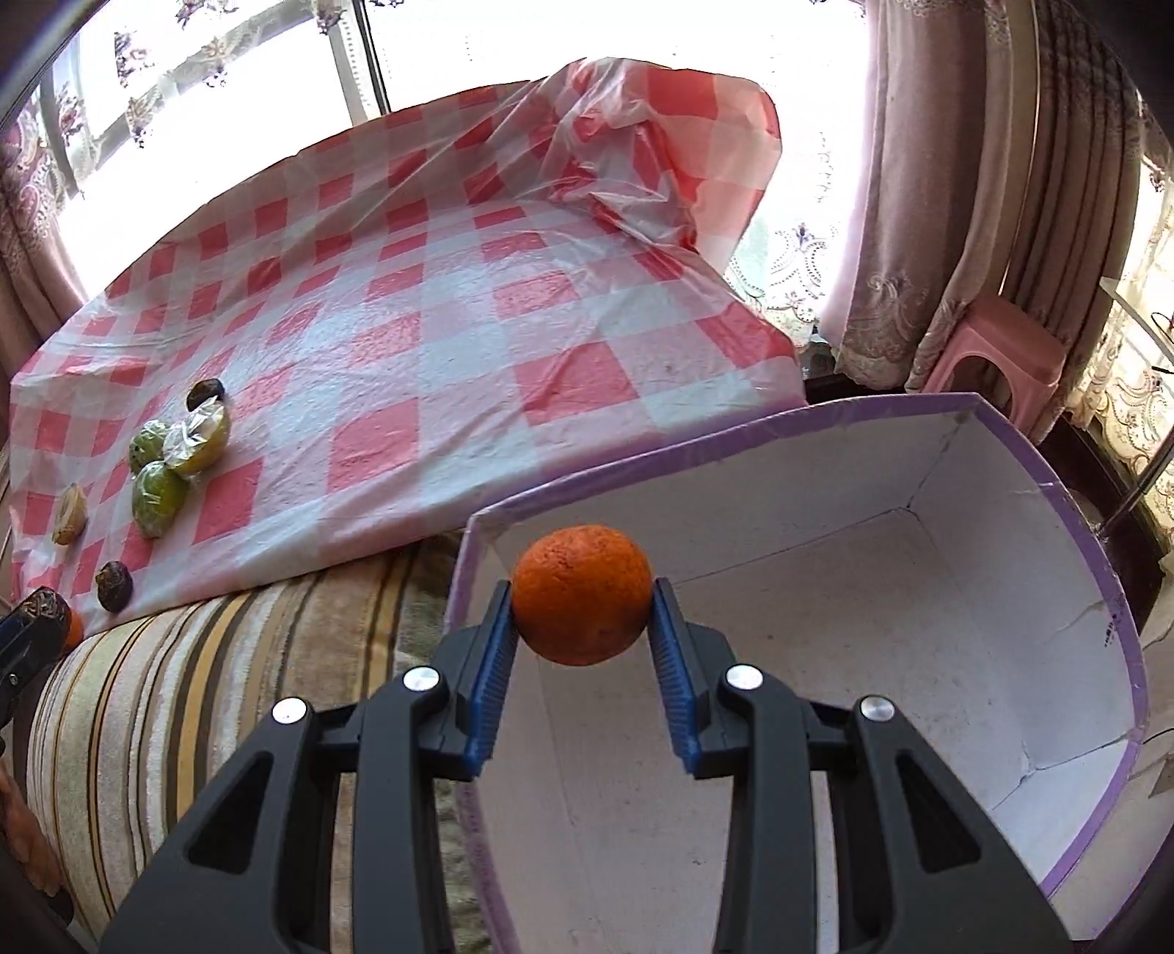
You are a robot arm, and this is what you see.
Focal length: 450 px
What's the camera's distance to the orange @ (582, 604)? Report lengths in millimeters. 103 mm
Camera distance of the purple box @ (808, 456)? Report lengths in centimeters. 21.8 cm
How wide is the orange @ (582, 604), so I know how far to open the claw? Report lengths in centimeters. 3.6 cm
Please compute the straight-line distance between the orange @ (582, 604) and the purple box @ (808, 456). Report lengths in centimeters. 17.1 cm
